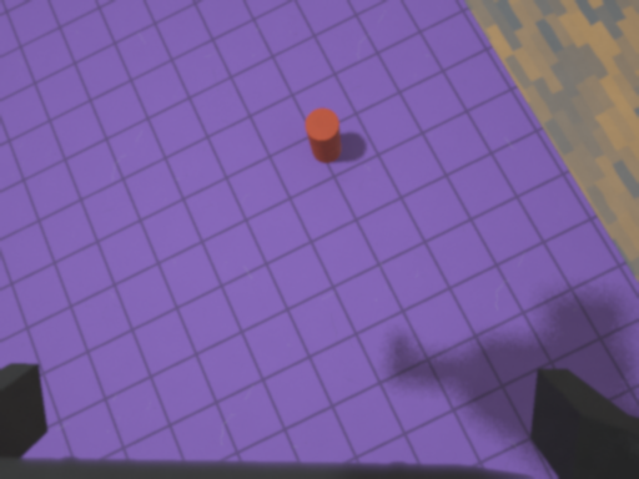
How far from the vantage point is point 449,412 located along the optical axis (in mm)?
330

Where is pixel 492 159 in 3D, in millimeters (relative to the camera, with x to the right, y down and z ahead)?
(142, -66, 356)

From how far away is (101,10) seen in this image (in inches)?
15.98

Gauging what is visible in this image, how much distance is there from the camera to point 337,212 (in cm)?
36.0

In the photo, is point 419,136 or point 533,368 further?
point 419,136

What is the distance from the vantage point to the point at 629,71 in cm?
97.9

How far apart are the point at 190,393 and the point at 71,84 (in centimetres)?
29.7

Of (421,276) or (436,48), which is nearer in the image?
(421,276)

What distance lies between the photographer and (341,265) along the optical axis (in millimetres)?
353

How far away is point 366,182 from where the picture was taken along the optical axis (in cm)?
36.2

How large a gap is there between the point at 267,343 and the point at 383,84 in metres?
0.239

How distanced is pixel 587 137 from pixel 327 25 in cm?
82.7

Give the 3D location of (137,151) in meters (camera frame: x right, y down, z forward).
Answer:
(-0.160, -0.078, 0.382)

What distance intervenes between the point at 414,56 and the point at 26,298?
1.288 feet

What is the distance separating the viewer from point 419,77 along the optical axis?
0.371 meters

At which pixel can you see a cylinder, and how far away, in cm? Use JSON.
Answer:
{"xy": [323, 135], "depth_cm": 31.5}

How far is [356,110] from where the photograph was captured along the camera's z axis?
0.372 metres

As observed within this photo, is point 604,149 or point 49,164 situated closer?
point 49,164
